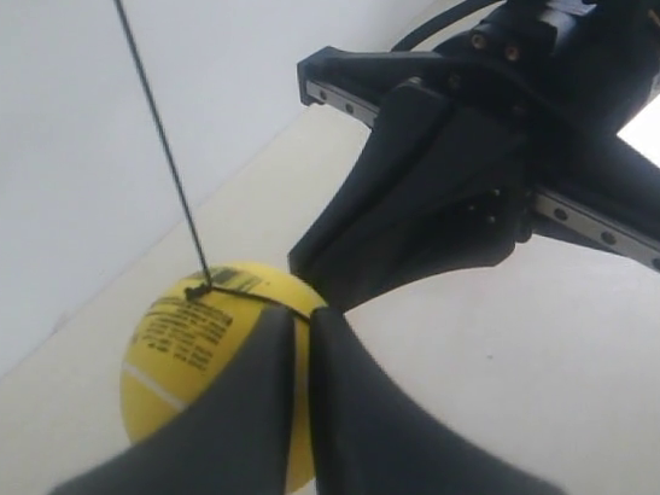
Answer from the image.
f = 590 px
- For the log: distance between the surface at column 11, row 356 and the surface at column 363, row 226?
(A) 21 cm (B) 11 cm (C) 40 cm
- (C)
- Who's closer to the camera, the surface at column 163, row 28 or the surface at column 559, row 135?
(A) the surface at column 163, row 28 (B) the surface at column 559, row 135
- (B)
- Which one is more distant from the lens: the surface at column 11, row 356 or the surface at column 459, row 73?
(A) the surface at column 11, row 356 (B) the surface at column 459, row 73
- (A)
